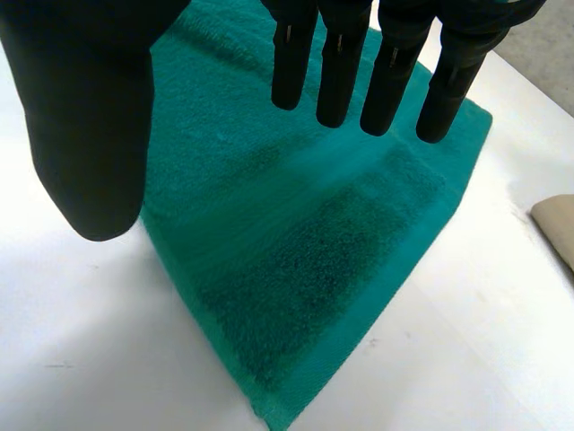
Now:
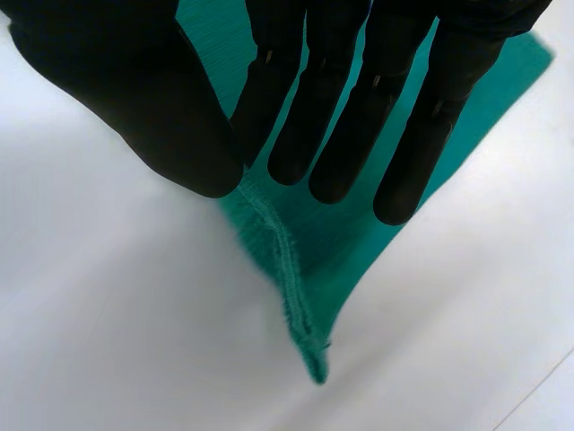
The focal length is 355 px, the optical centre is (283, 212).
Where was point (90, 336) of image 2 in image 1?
out of view
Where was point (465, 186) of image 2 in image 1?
[432, 287]
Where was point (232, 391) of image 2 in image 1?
out of view
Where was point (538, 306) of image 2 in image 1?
[552, 416]
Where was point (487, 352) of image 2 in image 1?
out of view
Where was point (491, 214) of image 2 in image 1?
[468, 313]
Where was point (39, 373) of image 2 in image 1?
out of view
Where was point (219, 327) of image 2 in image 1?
out of view
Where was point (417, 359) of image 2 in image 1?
out of view
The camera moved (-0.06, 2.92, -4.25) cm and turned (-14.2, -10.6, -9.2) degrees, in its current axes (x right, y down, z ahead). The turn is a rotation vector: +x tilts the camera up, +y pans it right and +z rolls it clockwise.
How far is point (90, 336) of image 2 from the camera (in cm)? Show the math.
Same point in image 1: out of view, so can't triangulate
Depth by eye ≈ 19.7 cm
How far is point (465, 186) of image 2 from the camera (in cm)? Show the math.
Same point in image 1: (432, 287)
Lens distortion: small
Without the rotation = (432, 287) rotated by (14.2, 10.6, 9.2) degrees = (502, 231)
Parallax in y = 231 - 186 = 45 px
Pixels from centre = 231 - 212 = 19 px
Depth = (focal length * move down - pixels from centre * move ahead) / parallax = (355 * 2.92 - 19 * (-4.25)) / 45 = (1036.6 - (-80.75)) / 45 = 1117.35 / 45 = 24.8 cm
